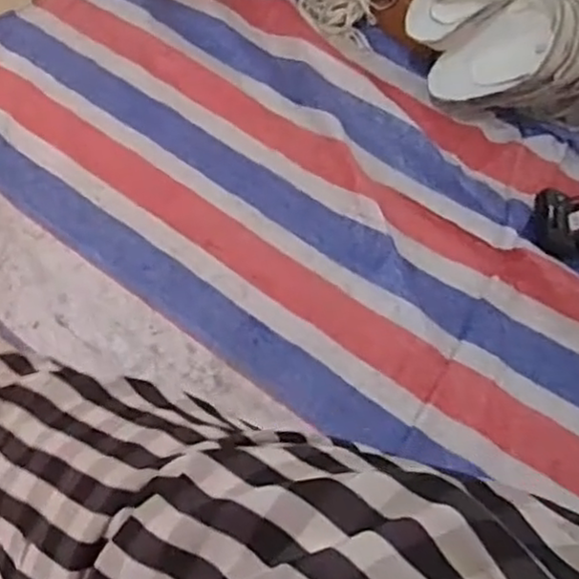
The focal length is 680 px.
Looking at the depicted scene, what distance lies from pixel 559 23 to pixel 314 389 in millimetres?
688

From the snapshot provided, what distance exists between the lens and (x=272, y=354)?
3.284ft

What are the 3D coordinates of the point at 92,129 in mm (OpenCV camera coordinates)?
(-339, -275, 1112)

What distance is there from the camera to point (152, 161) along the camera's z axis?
1108 mm

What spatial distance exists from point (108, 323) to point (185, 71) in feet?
1.83

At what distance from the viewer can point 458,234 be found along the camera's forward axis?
1091mm

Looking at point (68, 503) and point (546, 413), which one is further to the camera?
point (546, 413)

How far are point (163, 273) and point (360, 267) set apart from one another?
299 millimetres

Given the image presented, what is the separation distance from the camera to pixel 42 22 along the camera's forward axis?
4.035 ft

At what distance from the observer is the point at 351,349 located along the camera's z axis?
3.331ft

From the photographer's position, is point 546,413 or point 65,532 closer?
point 65,532

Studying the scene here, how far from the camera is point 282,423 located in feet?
3.04

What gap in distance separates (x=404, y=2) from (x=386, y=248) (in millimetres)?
476

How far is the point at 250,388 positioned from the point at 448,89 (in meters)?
0.62

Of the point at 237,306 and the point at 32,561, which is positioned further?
the point at 237,306

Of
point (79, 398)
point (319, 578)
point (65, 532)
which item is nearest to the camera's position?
point (319, 578)

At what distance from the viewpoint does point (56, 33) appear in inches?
48.28

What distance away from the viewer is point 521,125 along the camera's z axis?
121.2 centimetres

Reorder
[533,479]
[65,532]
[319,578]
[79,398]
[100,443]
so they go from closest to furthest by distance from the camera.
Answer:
[319,578] < [65,532] < [100,443] < [79,398] < [533,479]

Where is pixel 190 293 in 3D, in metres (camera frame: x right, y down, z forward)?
(-0.151, 0.004, 1.010)

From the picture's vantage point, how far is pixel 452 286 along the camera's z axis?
1.07 m

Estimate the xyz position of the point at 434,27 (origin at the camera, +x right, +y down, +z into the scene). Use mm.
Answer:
(244, -458, 1197)

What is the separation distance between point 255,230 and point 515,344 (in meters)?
0.40
